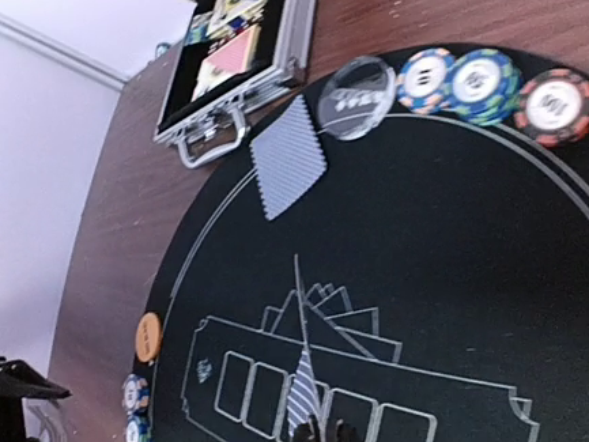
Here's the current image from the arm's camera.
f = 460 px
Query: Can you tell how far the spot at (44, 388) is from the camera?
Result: approximately 0.332 m
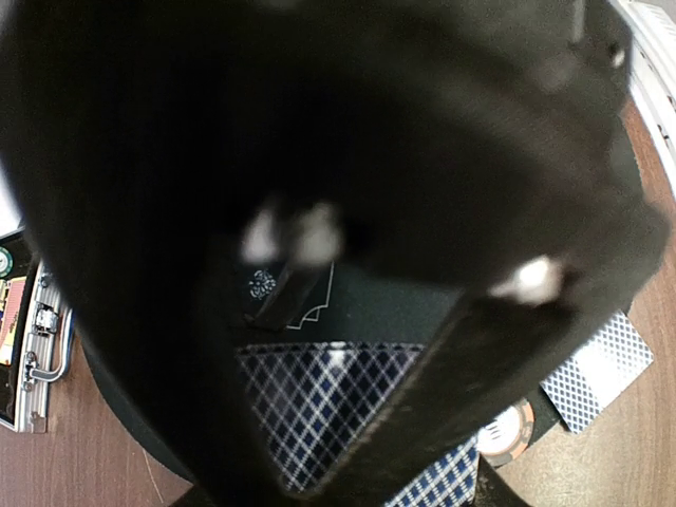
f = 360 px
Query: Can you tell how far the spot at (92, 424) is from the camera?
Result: approximately 0.207 m
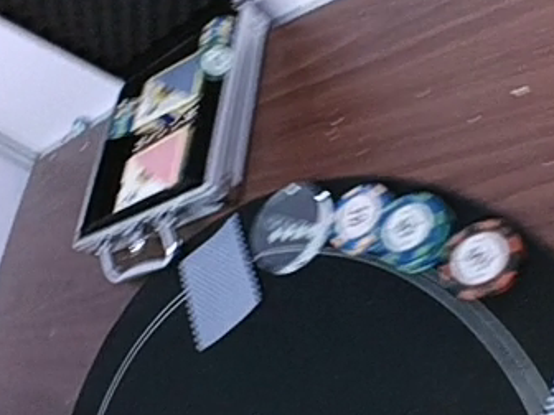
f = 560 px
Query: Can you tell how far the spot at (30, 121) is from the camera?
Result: approximately 0.806 m
